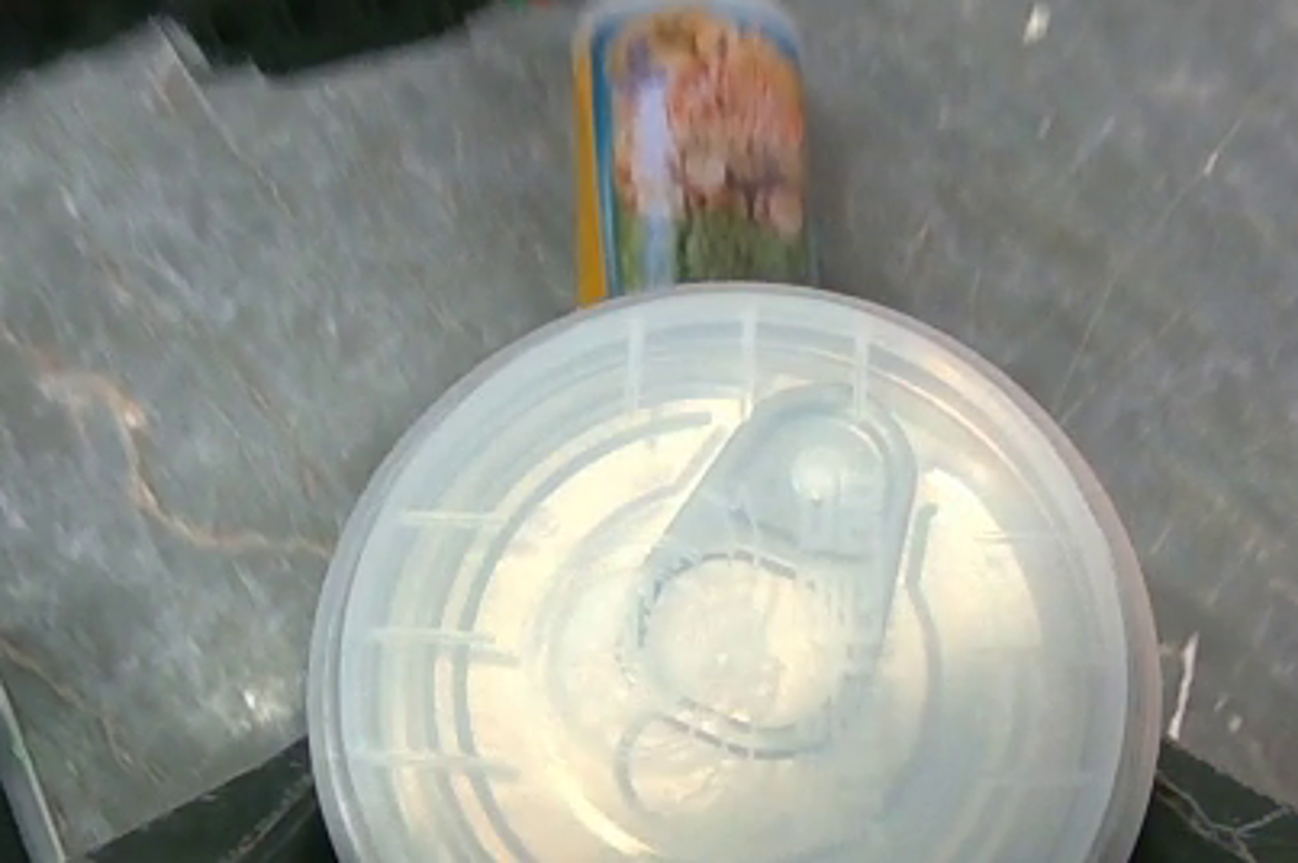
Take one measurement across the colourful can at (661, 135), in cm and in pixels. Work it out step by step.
True span ≈ 6.3 cm
Edges: (577, 138), (806, 132)
Span in the image = √((806 − 577)² + (138 − 132)²) = 229 px
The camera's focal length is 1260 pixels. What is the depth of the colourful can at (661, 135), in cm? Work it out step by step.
Depth = focal length × true span / span in the image = 1260 × 6.3 / 229 = 34.7 cm
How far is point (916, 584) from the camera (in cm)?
9.6
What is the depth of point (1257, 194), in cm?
39.5
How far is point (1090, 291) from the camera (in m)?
0.39
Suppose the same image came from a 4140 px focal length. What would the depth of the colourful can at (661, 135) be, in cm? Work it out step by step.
Depth = focal length × true span / span in the image = 4140 × 6.3 / 229 = 113.9 cm
